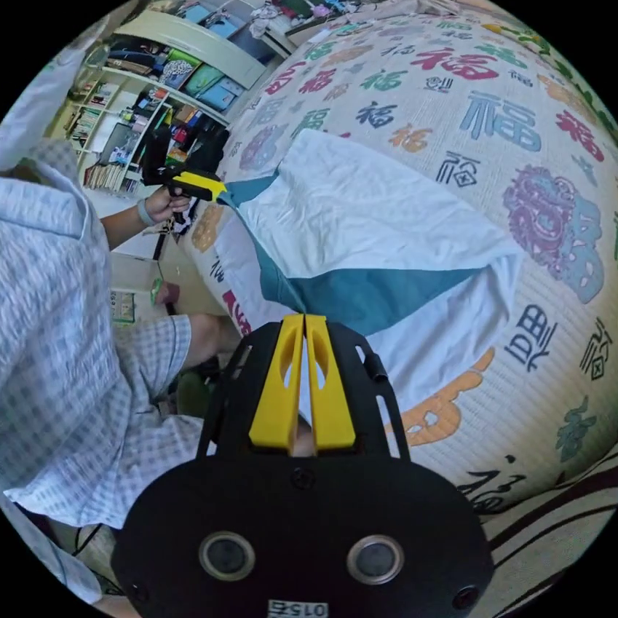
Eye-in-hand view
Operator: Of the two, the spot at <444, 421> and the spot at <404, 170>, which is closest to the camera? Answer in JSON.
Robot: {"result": "spot at <444, 421>"}
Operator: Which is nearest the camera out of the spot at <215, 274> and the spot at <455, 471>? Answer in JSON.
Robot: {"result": "spot at <455, 471>"}
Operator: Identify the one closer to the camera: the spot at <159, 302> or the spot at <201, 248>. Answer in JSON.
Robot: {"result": "spot at <201, 248>"}
